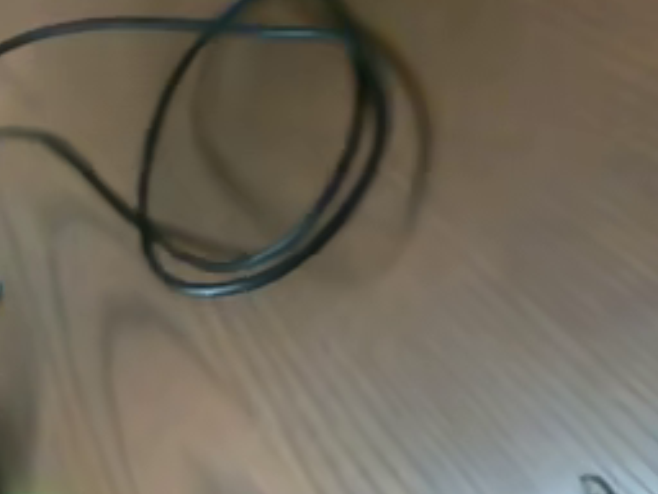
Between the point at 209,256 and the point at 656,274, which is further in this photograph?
the point at 209,256

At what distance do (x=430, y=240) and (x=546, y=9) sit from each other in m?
0.075

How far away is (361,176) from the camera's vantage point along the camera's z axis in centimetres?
29.3

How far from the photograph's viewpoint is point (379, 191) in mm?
286

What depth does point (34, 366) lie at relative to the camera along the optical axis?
42.8cm

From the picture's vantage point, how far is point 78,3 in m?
0.470

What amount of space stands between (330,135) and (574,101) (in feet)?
0.306

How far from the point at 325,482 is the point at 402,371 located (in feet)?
0.156

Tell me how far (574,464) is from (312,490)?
0.094 meters

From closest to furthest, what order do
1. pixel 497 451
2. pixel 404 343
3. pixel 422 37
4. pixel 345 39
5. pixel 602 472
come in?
pixel 602 472, pixel 497 451, pixel 404 343, pixel 422 37, pixel 345 39

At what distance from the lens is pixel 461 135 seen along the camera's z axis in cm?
26.7

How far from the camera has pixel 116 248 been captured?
39.2 cm

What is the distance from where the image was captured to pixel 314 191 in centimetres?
30.7

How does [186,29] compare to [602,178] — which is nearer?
[602,178]

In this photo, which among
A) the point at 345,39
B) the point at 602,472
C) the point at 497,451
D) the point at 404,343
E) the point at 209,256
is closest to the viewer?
the point at 602,472

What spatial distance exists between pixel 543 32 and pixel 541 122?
2.7 cm

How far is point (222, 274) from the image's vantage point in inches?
13.13

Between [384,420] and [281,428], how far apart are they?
1.82 inches

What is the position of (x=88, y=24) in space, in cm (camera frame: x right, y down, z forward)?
(-13.2, -12.2, 45.5)

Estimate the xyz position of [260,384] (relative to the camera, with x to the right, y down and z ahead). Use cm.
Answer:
(-2.6, 5.1, 30.5)

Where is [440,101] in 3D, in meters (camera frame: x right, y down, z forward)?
(0.035, -0.046, 0.275)

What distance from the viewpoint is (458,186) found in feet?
0.864

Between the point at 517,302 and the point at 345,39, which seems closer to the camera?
the point at 517,302
